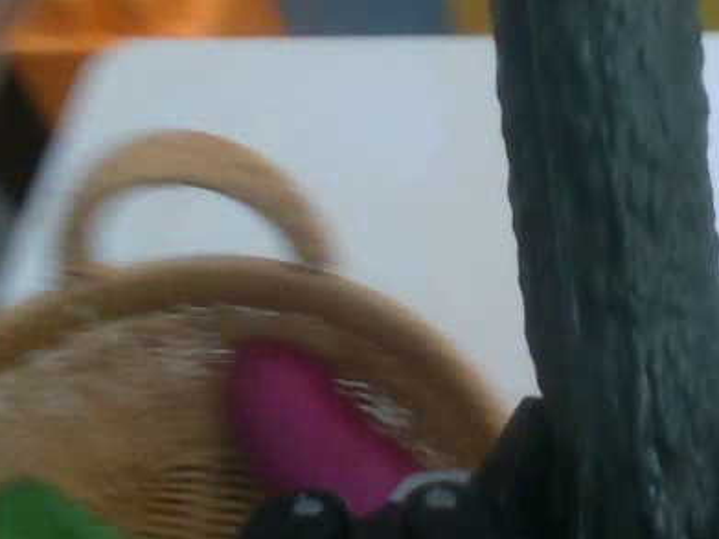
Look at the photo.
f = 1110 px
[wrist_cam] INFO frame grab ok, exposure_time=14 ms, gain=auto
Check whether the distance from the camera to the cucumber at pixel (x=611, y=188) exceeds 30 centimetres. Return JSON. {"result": false}
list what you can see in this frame A woven basket with a loop handle, a magenta eggplant-like item, a dark green bumpy cucumber-like item, a bright green item at the corner, dark gripper parts and a white table.
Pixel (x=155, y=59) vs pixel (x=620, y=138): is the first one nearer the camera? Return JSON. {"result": false}
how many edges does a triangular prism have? 9 edges
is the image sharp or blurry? It's soft and blurry overall, especially the background.
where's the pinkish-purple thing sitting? It's inside the round woven basket.
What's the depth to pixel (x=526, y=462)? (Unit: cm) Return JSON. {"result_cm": 15.2}
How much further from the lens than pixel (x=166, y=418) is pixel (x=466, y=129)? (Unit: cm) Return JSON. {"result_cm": 13.9}
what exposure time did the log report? 14 ms
